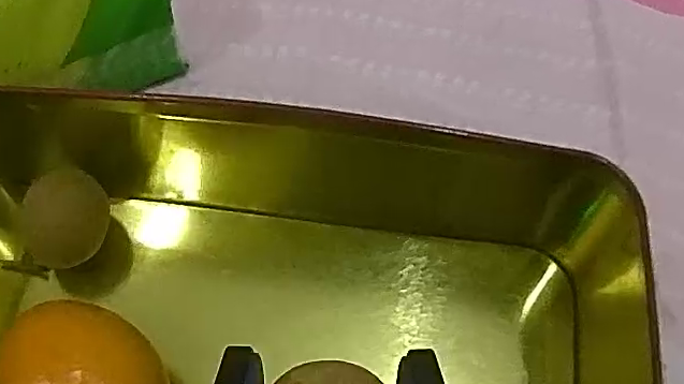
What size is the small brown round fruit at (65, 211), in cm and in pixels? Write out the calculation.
Physical size ~ 2.5 cm
Edges: (59, 168), (73, 266)
Size in the image = sqrt((73 - 59)**2 + (266 - 168)**2) = 99 px
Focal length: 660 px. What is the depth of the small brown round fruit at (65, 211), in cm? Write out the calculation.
Depth = focal length * physical size / size in the image = 660 * 2.5 / 99 = 16.7 cm
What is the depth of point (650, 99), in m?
0.201
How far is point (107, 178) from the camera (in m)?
0.168
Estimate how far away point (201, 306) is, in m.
0.164
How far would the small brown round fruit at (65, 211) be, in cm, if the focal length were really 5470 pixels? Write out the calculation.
Depth = focal length * physical size / size in the image = 5470 * 2.5 / 99 = 138.1 cm
